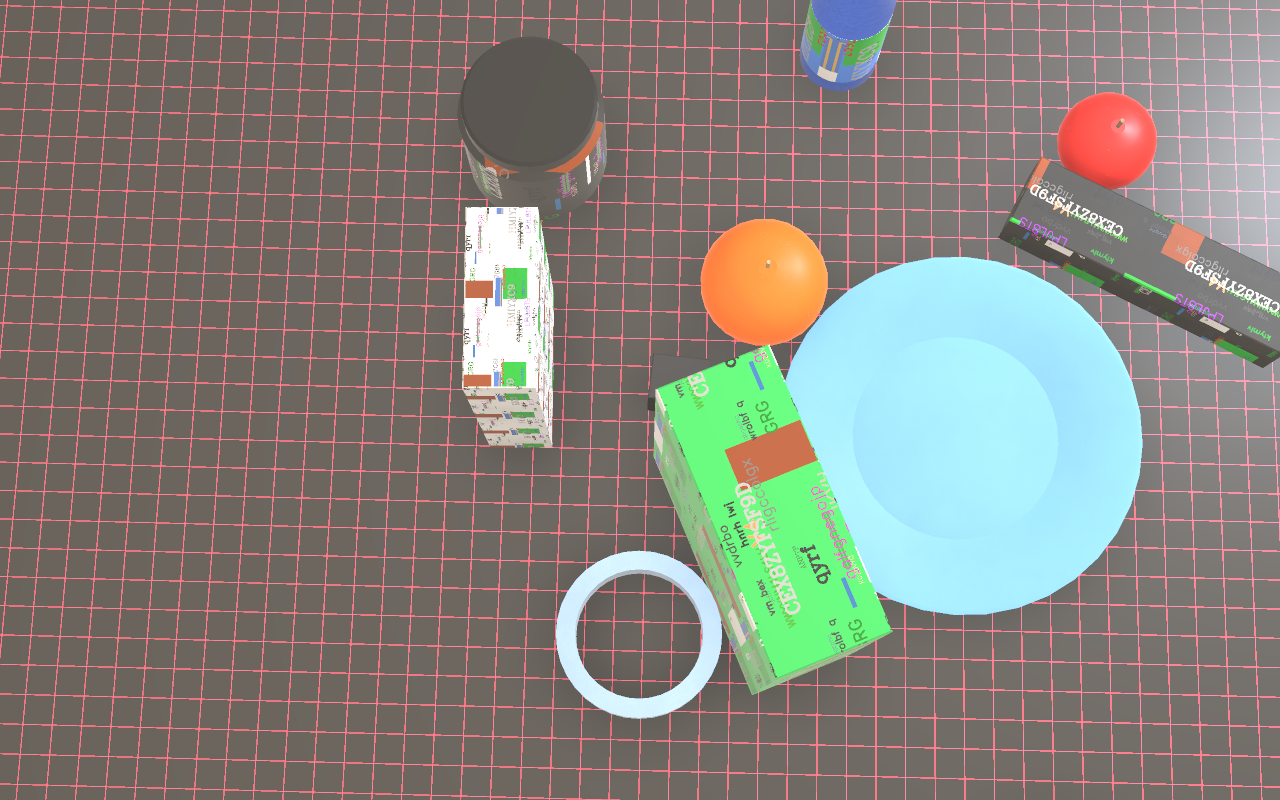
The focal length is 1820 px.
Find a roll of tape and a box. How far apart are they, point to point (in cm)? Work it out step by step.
Roll of tape: pixel (624, 568), depth ≈ 108.3 cm
Box: pixel (763, 521), depth ≈ 90.7 cm
Difference across the image ≈ 8.1 cm
Depth difference = 108.3 - 90.7 = 17.6 cm
Total distance = √(difference across the image² + depth difference²) = √(8.1² + 17.6²) = 19.4 cm
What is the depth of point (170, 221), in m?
1.15
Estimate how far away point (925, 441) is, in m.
1.12
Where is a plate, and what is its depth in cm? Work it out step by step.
Location: (969, 432)
Edges: (907, 263), (1050, 594)
Apparent size = √((1050 - 907)² + (594 - 263)²) = 361 px
Physical size ≈ 21.9 cm
Distance from the camera = focal length · physical size / apparent size = 1820 · 21.9 / 361 = 110.4 cm
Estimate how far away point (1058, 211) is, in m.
1.11
